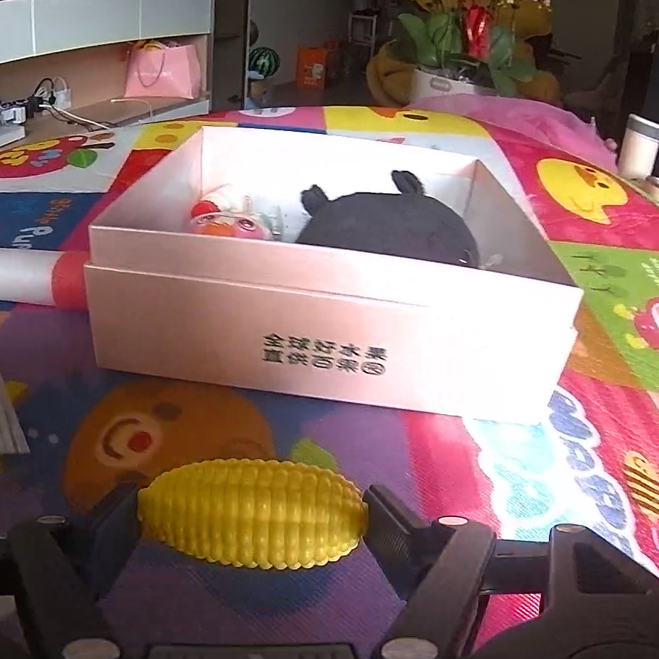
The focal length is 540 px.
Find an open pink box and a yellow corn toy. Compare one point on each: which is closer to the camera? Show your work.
Open pink box: at (315, 341), depth ≈ 20.8 cm
Yellow corn toy: at (254, 521), depth ≈ 11.1 cm
Compare the depths: 11.1 < 20.8
Answer: yellow corn toy
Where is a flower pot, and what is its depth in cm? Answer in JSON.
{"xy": [460, 37], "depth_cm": 104.3}
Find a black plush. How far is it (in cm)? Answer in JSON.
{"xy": [387, 225], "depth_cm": 22.3}
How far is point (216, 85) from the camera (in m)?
2.456
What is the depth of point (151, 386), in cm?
22.9
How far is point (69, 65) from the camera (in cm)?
186.2
